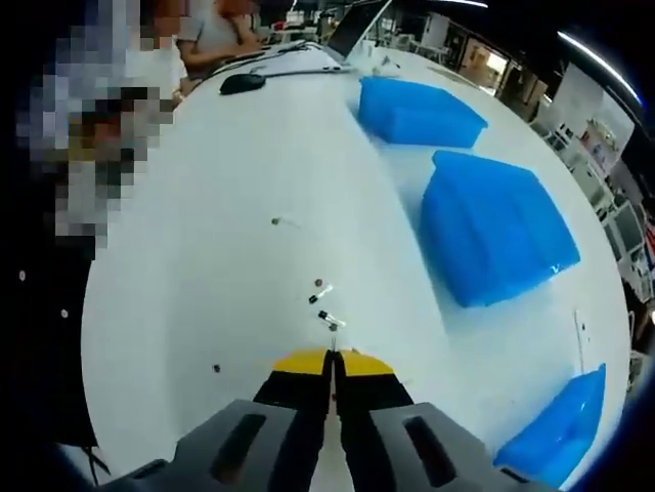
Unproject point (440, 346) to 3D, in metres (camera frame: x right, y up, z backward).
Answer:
(0.074, -0.068, -0.124)

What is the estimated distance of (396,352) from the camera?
12.2 centimetres

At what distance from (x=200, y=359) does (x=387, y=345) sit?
0.124 metres

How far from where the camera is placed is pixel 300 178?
191 millimetres

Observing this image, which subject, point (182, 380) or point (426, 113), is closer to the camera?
point (182, 380)

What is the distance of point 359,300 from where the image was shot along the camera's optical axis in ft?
0.454

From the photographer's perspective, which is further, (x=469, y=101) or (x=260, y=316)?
(x=469, y=101)

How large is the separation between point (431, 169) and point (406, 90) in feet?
0.545

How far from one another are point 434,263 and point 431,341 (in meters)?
0.060

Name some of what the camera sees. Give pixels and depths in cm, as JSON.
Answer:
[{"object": "white counter", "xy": [194, 267], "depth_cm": 14.2}, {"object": "mouse", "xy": [243, 82], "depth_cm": 30.3}]

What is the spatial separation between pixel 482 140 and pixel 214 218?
425mm

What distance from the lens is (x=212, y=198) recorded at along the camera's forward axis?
176mm

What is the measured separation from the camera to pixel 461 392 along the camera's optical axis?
0.348 feet

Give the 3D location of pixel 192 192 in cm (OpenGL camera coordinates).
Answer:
(-14.1, 5.6, -18.0)

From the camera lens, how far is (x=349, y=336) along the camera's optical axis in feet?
0.415

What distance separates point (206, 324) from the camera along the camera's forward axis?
0.400ft

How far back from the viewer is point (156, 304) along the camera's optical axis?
12.3 centimetres
